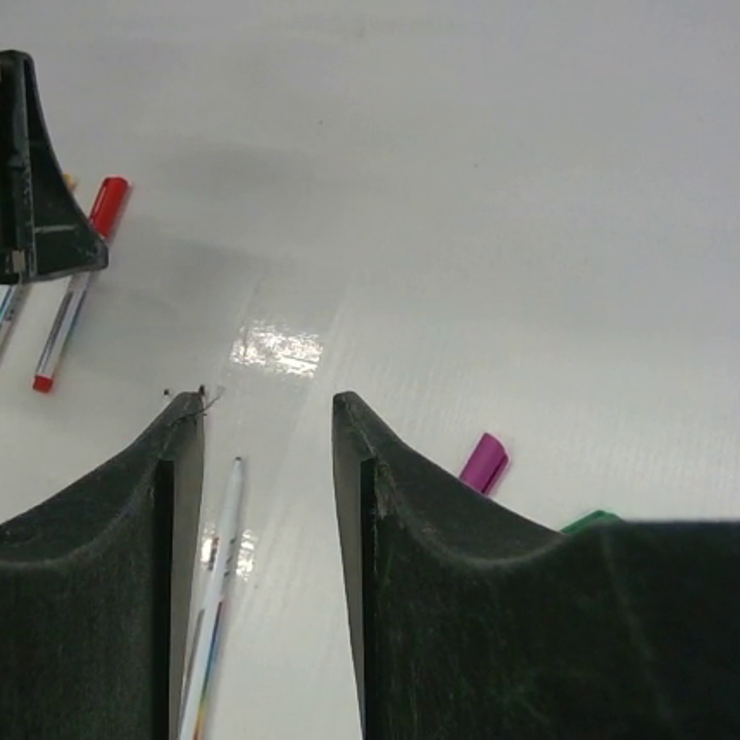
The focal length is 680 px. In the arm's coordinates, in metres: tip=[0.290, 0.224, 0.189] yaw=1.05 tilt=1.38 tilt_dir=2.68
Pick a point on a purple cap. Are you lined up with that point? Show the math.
Purple cap: pixel (489, 459)
Where the gripper would land if lowered vertically: (381, 546)
Gap right in the image ≈ 0.050 m
Gap up in the image ≈ 0.032 m
Image right, in the arm's axes = (cos(yaw), sin(yaw)) = (cos(1.05), sin(1.05)) = (0.498, 0.867)
Image up, in the arm's axes = (-sin(yaw), cos(yaw)) = (-0.867, 0.498)
Move = gap right × image right + gap up × image up = 0.050 × (0.498, 0.867) + 0.032 × (-0.867, 0.498) = (-0.003, 0.059) m
New position = tip + move = (0.290, 0.224) + (-0.003, 0.059) = (0.287, 0.283) m
Length of the move = √((-0.003)² + 0.059²) = 0.059 m
Lined up (within 0.02 m)? 0.059 ≥ 0.02, so no
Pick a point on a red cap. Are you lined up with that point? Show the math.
Red cap: pixel (112, 192)
Where the gripper would land if lowered vertically: (381, 546)
Gap right in the image ≈ -0.146 m
Gap up in the image ≈ 0.214 m
Image right, in the arm's axes = (cos(yaw), sin(yaw)) = (cos(1.05), sin(1.05)) = (0.498, 0.867)
Image up, in the arm's axes = (-sin(yaw), cos(yaw)) = (-0.867, 0.498)
Move = gap right × image right + gap up × image up = -0.146 × (0.498, 0.867) + 0.214 × (-0.867, 0.498) = (-0.258, -0.020) m
New position = tip + move = (0.290, 0.224) + (-0.258, -0.020) = (0.032, 0.204) m
Length of the move = √((-0.258)² + (-0.020)²) = 0.259 m
Lined up (within 0.02 m)? 0.259 ≥ 0.02, so no
